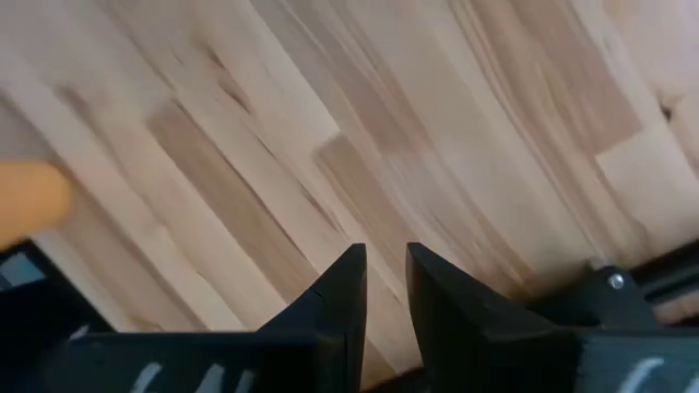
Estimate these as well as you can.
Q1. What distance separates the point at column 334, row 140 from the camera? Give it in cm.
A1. 26.9

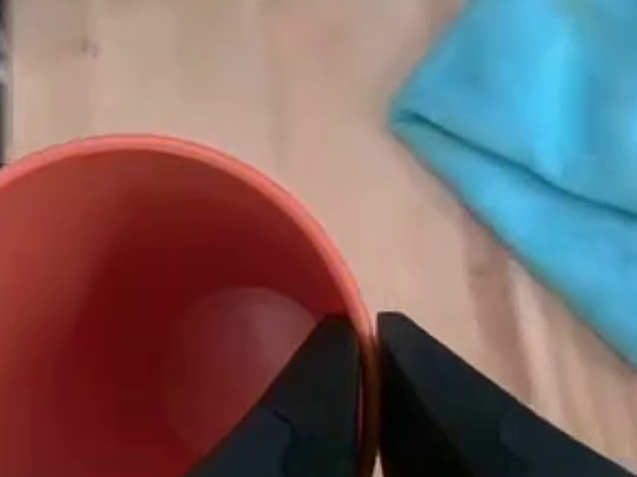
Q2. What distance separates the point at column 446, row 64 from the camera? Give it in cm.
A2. 28.6

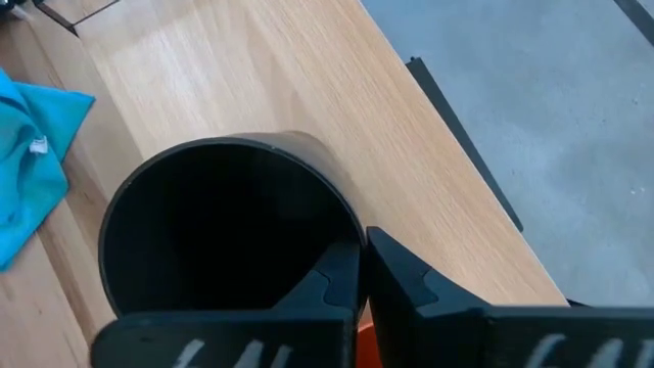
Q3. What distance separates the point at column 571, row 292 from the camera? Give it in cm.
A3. 114.6

